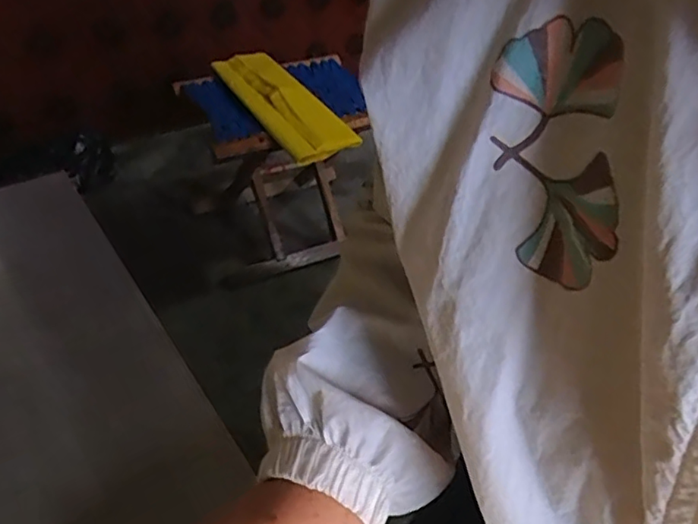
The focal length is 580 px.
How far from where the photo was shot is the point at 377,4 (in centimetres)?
20.3

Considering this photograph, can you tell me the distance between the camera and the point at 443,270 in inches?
7.96

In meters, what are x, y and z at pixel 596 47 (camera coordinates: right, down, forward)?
(0.070, -0.061, 0.165)

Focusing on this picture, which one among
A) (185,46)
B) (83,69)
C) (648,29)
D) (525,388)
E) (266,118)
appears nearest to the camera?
(648,29)

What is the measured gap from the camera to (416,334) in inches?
11.48

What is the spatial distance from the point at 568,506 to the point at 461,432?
43mm

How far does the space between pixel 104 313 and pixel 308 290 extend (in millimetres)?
626

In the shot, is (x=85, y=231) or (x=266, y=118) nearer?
(x=85, y=231)

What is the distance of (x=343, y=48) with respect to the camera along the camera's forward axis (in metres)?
1.358

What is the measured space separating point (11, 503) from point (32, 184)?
0.932 ft

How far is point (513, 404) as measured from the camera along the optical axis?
202 millimetres

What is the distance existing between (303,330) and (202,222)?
283 mm

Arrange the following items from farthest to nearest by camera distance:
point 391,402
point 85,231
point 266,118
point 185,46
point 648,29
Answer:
point 185,46
point 266,118
point 85,231
point 391,402
point 648,29

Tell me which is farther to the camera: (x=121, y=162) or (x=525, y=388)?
(x=121, y=162)

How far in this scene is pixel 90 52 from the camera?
3.078 feet

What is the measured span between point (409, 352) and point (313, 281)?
742 mm

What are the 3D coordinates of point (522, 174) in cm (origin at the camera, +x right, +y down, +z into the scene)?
(5.5, -2.8, 18.3)

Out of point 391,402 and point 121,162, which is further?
point 121,162

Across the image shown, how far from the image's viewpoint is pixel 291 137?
0.832 meters

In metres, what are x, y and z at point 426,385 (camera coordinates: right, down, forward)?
(0.038, 0.061, 0.288)

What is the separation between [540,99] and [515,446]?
11.8 cm

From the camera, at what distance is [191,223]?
3.488ft

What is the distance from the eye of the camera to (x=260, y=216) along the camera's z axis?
113.2cm
